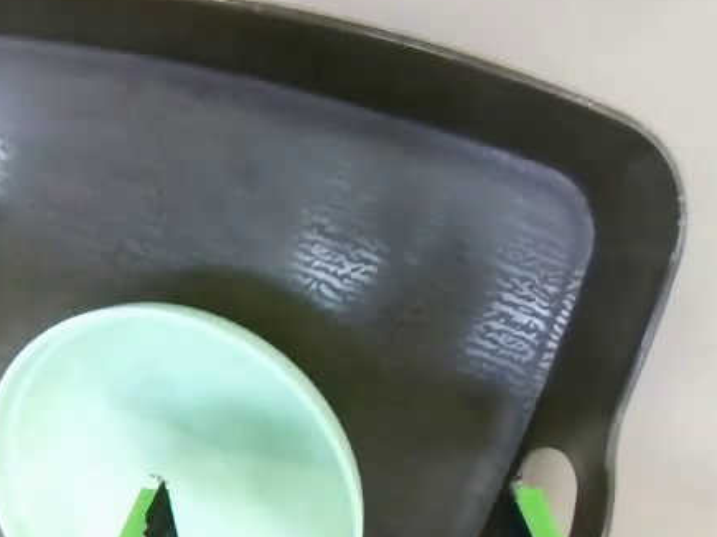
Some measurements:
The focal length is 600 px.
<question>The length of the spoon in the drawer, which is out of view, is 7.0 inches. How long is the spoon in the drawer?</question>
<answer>The spoon in the drawer is 7.0 inches long.</answer>
<question>Can you tell me whether the spot at pixel (574, 529) or the spot at pixel (386, 412) is closer to the camera?</question>
<answer>the spot at pixel (574, 529)</answer>
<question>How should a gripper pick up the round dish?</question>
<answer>Grip it gently by the rim and keep it level while lifting.</answer>
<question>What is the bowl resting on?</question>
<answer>It is resting on a dark tray with a raised rim.</answer>
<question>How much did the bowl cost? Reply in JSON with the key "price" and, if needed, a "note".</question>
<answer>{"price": null, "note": "The price can't be told from the photo."}</answer>
